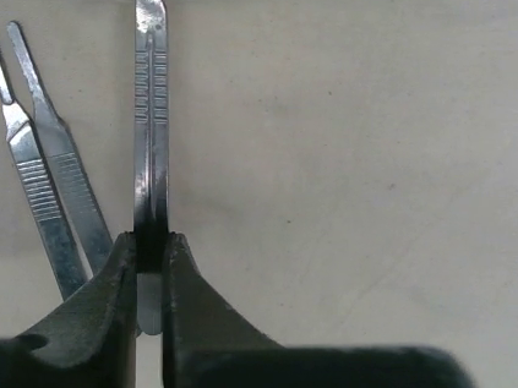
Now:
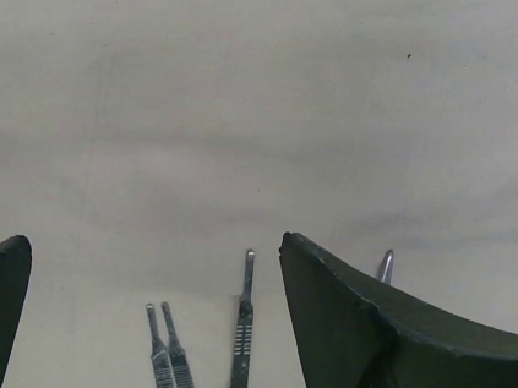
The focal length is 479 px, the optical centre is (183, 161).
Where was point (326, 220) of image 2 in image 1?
out of view
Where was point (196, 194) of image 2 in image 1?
out of view
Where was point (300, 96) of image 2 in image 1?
out of view
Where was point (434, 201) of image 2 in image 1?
out of view
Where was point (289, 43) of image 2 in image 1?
out of view
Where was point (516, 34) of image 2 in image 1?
out of view
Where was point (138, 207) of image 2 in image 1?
out of view
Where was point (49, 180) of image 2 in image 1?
out of view
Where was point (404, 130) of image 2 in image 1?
out of view
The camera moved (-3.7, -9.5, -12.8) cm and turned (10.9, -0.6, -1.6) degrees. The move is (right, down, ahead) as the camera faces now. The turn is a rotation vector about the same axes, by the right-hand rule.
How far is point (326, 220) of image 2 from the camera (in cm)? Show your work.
Same point in image 1: out of view, so can't triangulate
Depth by eye ≈ 26.5 cm
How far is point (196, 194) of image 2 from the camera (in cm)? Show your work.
Same point in image 1: out of view, so can't triangulate
Depth by eye ≈ 25.8 cm
